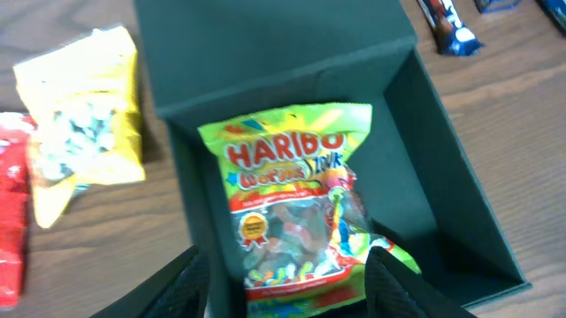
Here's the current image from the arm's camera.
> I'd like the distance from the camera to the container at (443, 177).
226 mm
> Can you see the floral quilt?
no
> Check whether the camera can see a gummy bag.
yes
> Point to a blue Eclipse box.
There isn't a blue Eclipse box in this view.
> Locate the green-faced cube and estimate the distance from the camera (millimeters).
I don't see a green-faced cube.
